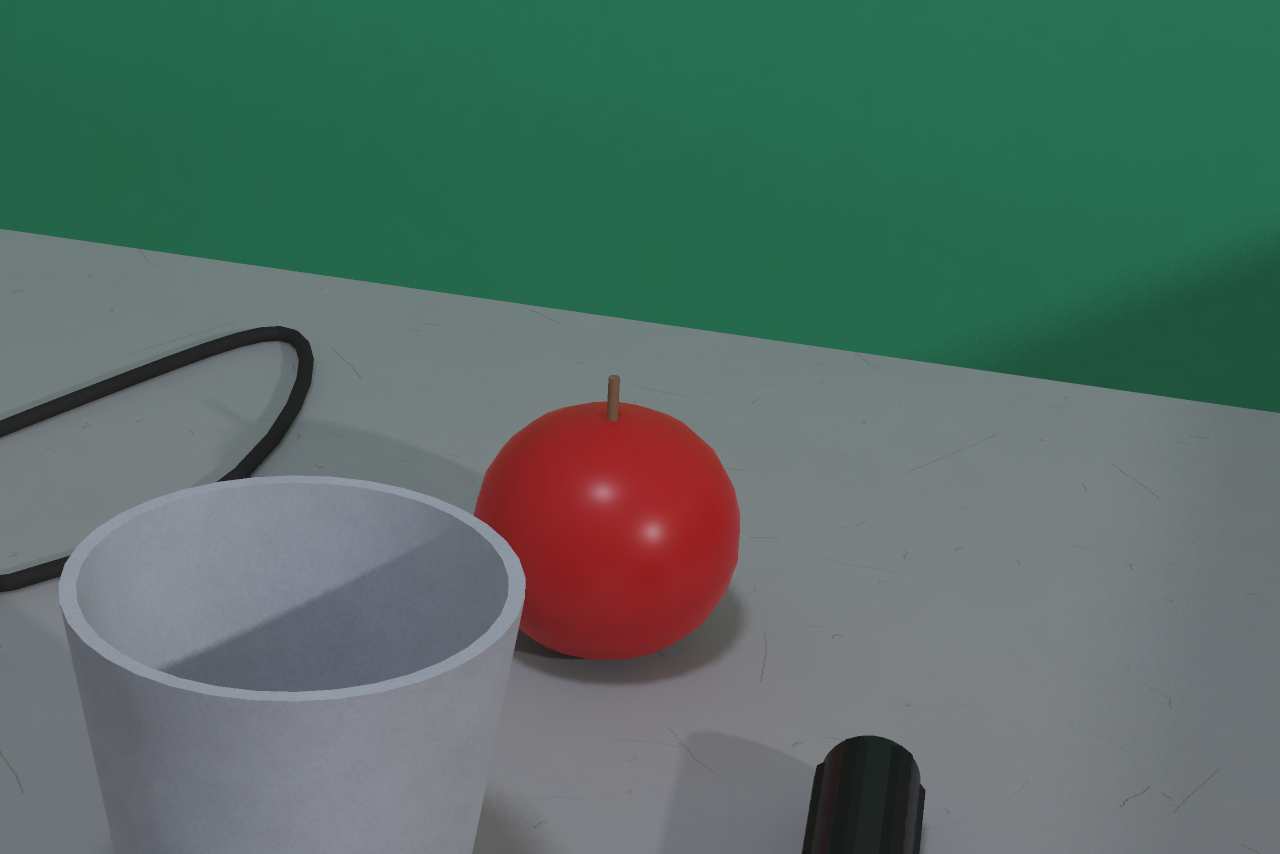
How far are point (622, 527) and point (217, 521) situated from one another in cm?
10.9

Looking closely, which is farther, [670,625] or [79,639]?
[670,625]

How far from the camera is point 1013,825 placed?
0.611 m

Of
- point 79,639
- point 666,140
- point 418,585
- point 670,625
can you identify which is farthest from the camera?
point 666,140

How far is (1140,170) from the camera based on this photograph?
888 millimetres

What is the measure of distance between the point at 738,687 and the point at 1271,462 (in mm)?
190

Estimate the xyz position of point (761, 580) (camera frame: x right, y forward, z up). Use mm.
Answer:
(29, 701, -36)

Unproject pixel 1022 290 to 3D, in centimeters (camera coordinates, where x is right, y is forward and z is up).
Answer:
(11.8, 91.3, 4.2)

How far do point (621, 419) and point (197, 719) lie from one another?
0.181 meters

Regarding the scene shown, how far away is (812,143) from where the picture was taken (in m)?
0.910

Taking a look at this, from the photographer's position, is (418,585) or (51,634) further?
(51,634)

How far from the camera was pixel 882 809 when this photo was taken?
577 millimetres

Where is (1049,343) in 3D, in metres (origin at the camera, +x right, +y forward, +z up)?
(0.127, 0.918, 0.026)

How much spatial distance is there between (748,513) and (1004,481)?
0.230 feet

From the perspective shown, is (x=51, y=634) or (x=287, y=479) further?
(x=51, y=634)

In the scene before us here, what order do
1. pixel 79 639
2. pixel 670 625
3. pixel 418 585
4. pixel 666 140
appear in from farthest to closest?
pixel 666 140, pixel 670 625, pixel 418 585, pixel 79 639

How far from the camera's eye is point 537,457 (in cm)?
64.2

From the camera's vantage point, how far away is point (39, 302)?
82.6cm

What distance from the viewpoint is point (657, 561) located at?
634 mm

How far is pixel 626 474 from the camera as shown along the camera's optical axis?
63.6 centimetres

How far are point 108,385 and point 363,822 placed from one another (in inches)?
11.59

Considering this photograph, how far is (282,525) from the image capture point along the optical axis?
1.828ft

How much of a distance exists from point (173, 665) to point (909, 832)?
0.146 metres
